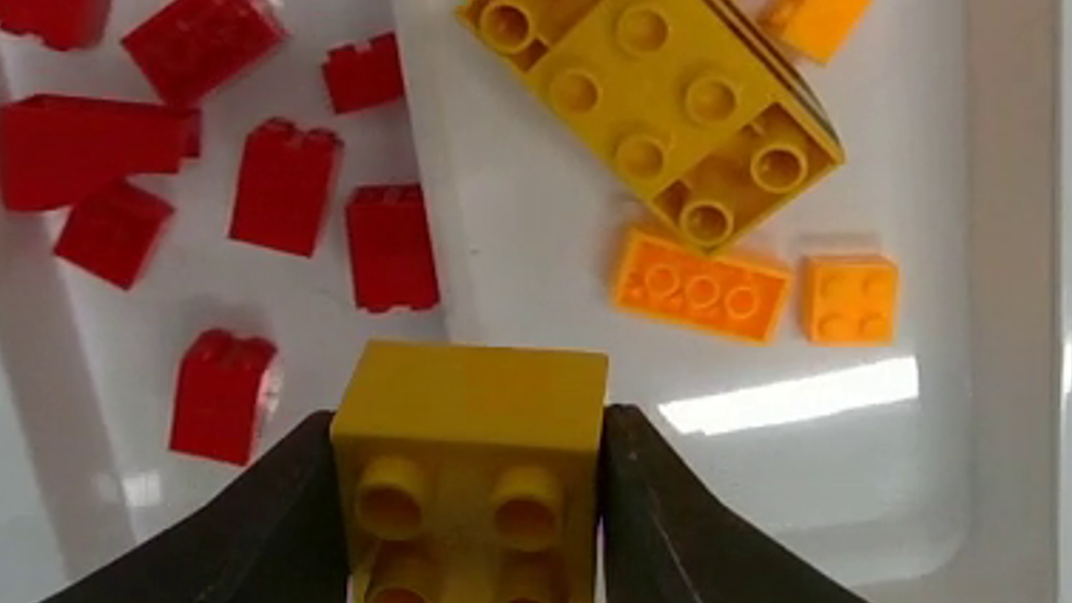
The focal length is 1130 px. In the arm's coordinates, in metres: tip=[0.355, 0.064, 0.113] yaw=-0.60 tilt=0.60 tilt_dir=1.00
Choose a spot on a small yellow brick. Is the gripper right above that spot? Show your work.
Small yellow brick: at (470, 479)
Spot straight below the gripper: (478, 432)
Offset right in the image ≈ 0.001 m
Offset up in the image ≈ 0.002 m
Image right, in the arm's axes = (cos(yaw), sin(yaw)) = (cos(-0.60), sin(-0.60)) = (0.825, -0.565)
Image up, in the arm's axes = (-sin(yaw), cos(yaw)) = (0.565, 0.825)
Move = offset right · image right + offset up · image up = 0.001 · (0.825, -0.565) + 0.002 · (0.565, 0.825) = (0.002, 0.001) m
Target = tip + move = (0.355, 0.064) + (0.002, 0.001) = (0.357, 0.065) m
Length of the move = √(0.002² + 0.001²) = 0.002 m
Lined up (within 0.02 m)? 0.002 < 0.02, so yes
